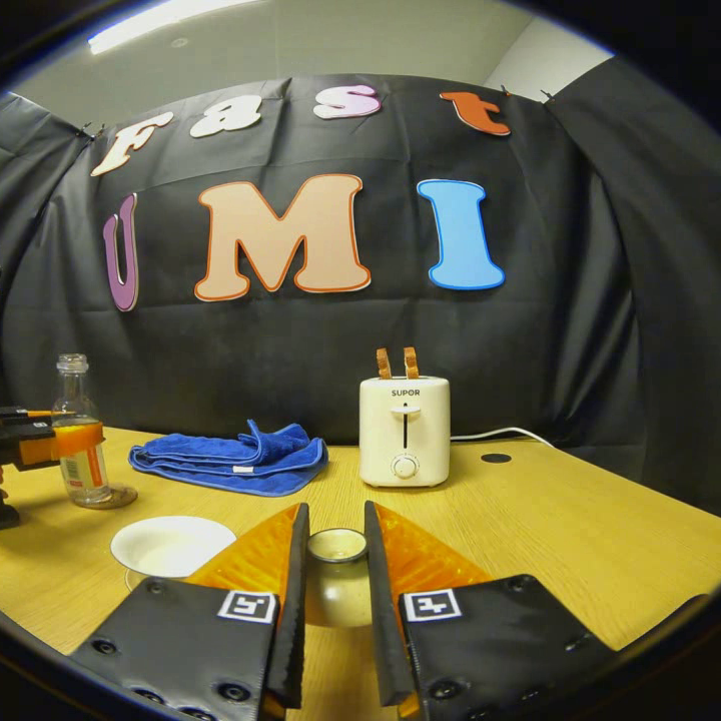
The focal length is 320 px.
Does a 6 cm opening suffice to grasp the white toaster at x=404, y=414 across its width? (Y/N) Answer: N
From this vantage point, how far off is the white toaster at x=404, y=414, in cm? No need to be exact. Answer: Its depth is about 40 cm.
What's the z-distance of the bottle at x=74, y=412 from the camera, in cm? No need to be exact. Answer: Depth: 28 cm.
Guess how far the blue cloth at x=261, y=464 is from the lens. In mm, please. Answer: That's 498 mm.
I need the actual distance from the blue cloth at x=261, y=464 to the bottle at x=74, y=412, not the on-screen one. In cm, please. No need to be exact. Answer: Best guess: 31 cm.
